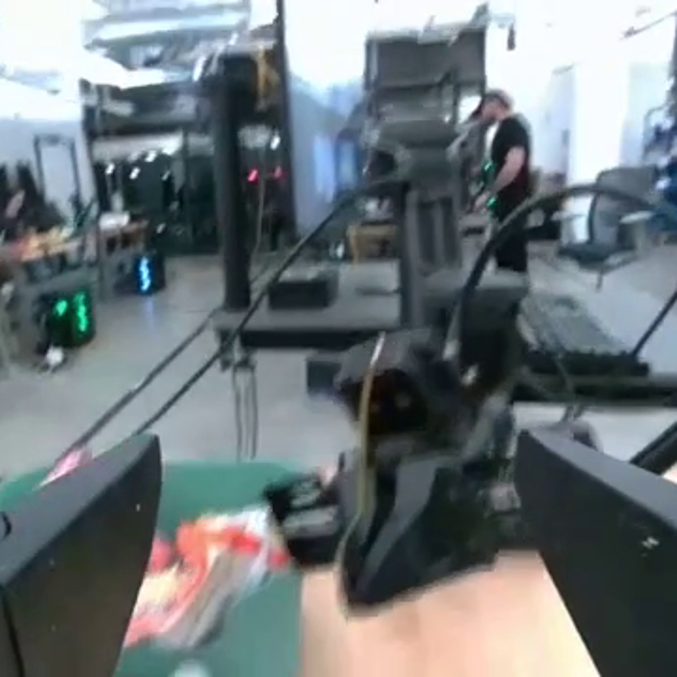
Estimate the vertical offset, in the tool frame, from the end-effector axis to the teal bin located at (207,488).
=> 248 mm down
how far do the fingers have to go forward to get to the teal bin
=> About 367 mm
Tell me the sideways distance I'd have to cover to line up with the teal bin.
=> 73 mm to the left
